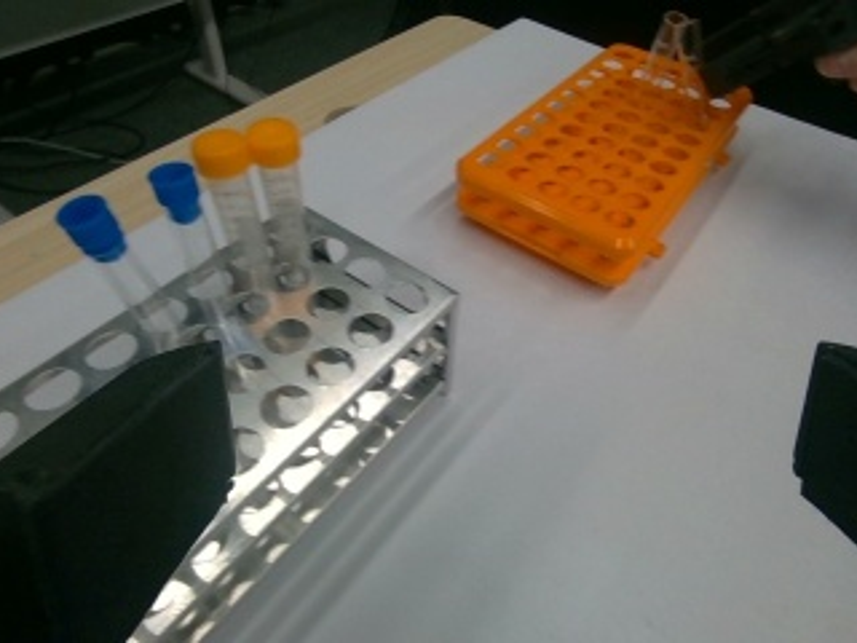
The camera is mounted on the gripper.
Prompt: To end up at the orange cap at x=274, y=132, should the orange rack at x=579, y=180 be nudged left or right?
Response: left

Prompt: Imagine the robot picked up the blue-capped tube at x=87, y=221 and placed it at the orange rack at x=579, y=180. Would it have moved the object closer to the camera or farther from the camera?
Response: farther

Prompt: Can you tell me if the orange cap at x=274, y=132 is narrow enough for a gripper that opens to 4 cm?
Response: yes

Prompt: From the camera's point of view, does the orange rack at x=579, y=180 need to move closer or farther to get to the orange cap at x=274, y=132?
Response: closer

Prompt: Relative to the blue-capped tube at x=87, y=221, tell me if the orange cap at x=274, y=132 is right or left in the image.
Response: right

